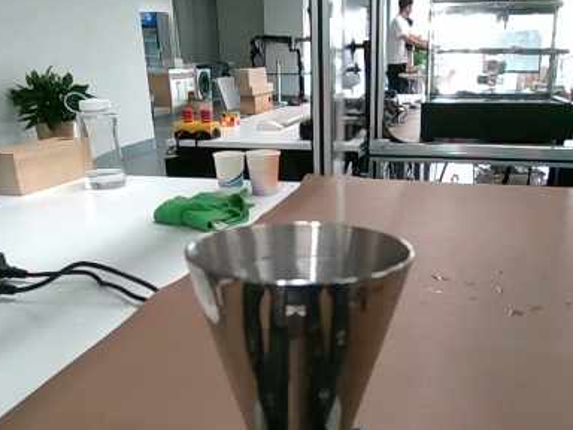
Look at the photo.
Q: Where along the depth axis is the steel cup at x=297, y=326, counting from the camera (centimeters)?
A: 10.0
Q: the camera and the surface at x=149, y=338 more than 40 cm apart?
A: Yes
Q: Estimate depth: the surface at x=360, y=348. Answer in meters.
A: 0.106
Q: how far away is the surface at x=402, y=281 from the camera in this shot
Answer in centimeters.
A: 10.9
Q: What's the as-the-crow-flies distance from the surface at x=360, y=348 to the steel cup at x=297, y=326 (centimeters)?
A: 1.4
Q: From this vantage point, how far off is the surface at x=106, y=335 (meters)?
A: 0.635
